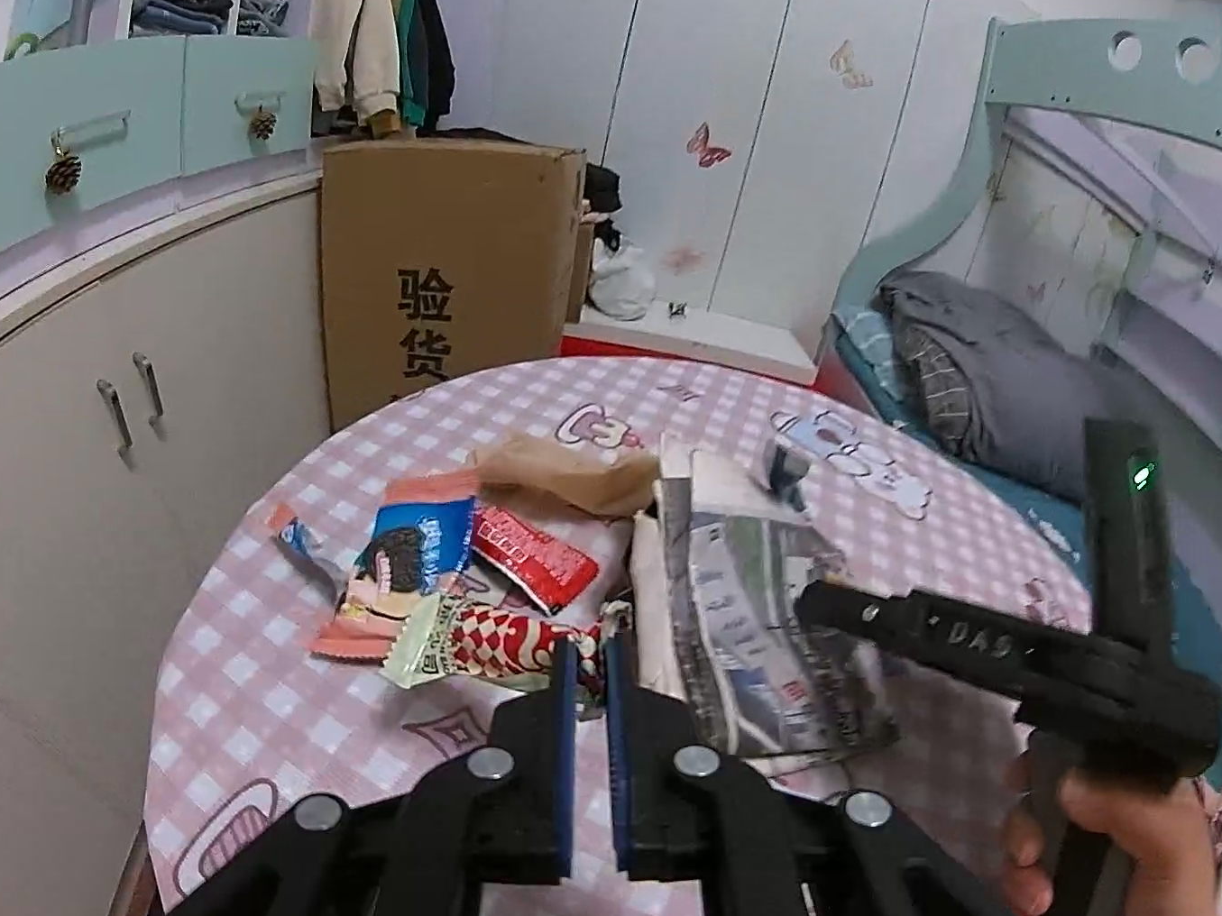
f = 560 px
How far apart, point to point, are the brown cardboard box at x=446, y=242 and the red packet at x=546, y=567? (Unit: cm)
80.0 cm
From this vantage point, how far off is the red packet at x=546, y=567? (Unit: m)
0.235 m
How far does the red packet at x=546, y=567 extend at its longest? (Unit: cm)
5.3 cm
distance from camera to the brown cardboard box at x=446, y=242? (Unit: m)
0.836 m
